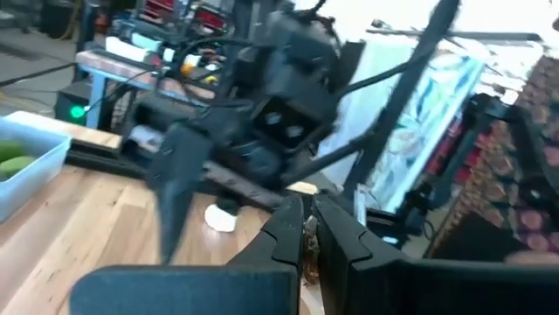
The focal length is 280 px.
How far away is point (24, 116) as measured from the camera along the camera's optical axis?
603 millimetres

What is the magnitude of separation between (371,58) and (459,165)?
306.8cm

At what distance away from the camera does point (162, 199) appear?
173 mm

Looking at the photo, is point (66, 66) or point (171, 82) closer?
point (171, 82)

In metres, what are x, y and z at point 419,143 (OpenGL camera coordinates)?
(1.218, 0.142, -2.482)

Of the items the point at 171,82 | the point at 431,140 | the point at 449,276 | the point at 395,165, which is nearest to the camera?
the point at 449,276

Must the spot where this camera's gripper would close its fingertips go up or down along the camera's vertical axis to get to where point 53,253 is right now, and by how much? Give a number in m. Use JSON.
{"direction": "down", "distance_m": 0.097}

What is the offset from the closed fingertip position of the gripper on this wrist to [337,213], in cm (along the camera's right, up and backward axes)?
(0.7, 0.3, 2.4)

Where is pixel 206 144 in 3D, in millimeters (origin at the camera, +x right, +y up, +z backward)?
(-49, 10, -185)

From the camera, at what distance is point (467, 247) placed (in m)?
1.83

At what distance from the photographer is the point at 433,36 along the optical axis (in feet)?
1.90

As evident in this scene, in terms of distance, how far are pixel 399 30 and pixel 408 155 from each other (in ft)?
8.94

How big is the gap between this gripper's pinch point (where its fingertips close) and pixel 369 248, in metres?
0.05

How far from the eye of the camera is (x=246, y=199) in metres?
0.23

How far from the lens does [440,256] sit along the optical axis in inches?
78.36

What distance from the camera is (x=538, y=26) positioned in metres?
3.31

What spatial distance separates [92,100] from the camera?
4.583 feet

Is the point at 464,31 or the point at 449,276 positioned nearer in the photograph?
the point at 449,276

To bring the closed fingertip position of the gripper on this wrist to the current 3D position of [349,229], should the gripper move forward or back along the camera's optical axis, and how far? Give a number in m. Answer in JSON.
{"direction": "back", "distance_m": 0.035}

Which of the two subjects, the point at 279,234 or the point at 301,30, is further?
the point at 301,30

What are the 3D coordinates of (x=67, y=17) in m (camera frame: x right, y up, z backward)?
(-3.508, 2.330, -4.595)

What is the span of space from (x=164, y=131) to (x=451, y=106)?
8.595 ft

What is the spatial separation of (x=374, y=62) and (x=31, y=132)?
11.535 ft

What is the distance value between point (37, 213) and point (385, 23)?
4.95 meters

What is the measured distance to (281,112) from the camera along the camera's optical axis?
19.9cm

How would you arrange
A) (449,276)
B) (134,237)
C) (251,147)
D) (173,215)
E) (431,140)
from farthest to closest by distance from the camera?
(431,140) → (134,237) → (251,147) → (173,215) → (449,276)

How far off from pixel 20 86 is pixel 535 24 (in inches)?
220.78
